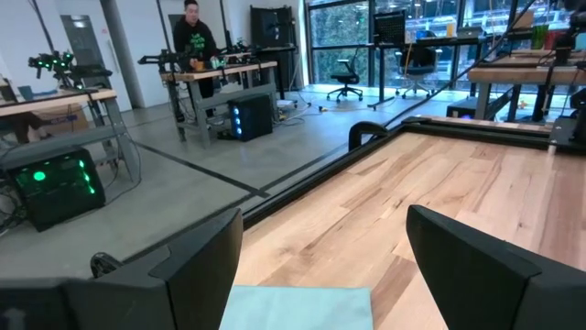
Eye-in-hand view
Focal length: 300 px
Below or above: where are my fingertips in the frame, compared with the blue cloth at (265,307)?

above

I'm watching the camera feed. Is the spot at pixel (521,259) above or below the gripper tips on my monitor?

below

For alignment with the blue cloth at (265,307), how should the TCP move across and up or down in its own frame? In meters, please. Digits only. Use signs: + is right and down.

[-0.04, 0.18]

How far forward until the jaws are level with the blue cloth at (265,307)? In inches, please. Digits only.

5

